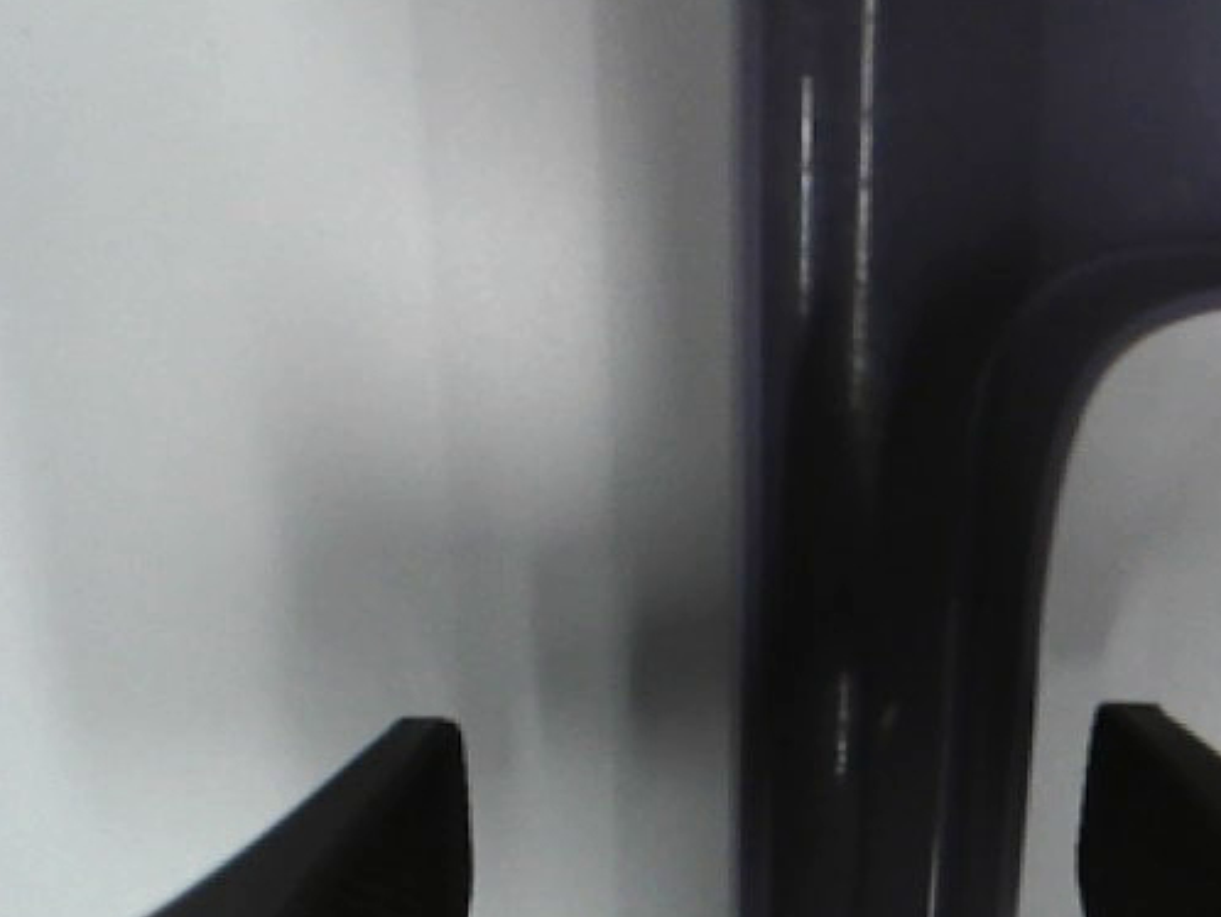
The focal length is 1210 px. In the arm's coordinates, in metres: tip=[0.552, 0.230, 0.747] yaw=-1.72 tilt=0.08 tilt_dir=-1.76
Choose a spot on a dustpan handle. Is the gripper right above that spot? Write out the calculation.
Dustpan handle: at (849, 562)
Where the gripper would land: (756, 707)
Offset right in the image ≈ 0.011 m
Offset up in the image ≈ 0.017 m
Image right, in the arm's axes = (cos(yaw), sin(yaw)) = (cos(-1.72), sin(-1.72)) = (-0.149, -0.989)
Image up, in the arm's axes = (-sin(yaw), cos(yaw)) = (0.989, -0.149)
Move = offset right × image right + offset up × image up = 0.011 × (-0.149, -0.989) + 0.017 × (0.989, -0.149) = (0.015, -0.013) m
Target = tip + move = (0.552, 0.230) + (0.015, -0.013) = (0.567, 0.217) m
Length of the move = √(0.015² + (-0.013)²) = 0.01985 m
Lined up (within 0.02 m)? 0.01985 < 0.02, so yes
